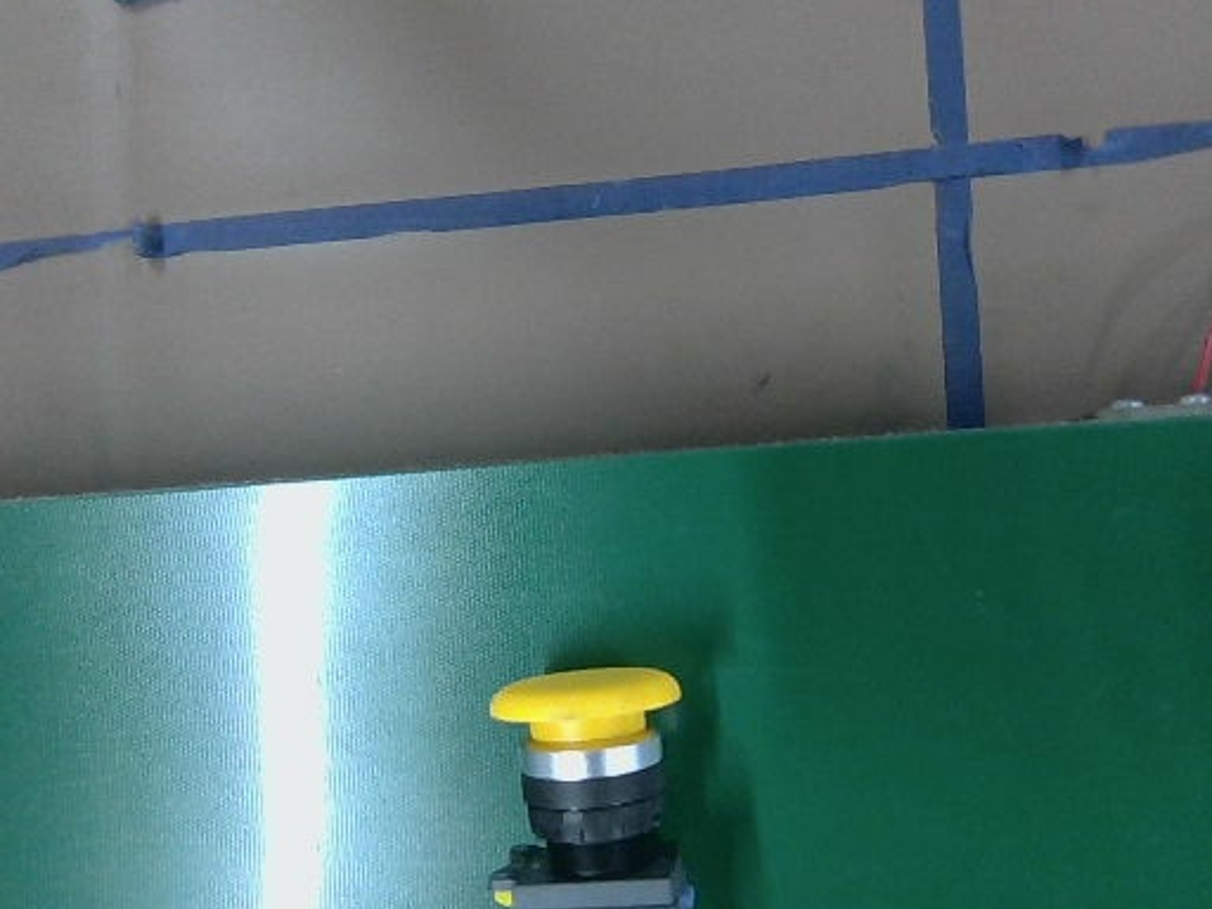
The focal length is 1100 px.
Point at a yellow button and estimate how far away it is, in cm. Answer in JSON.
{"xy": [574, 708], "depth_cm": 21.8}
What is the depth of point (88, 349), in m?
0.333
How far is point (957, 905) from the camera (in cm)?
23.5
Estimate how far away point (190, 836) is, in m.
0.253
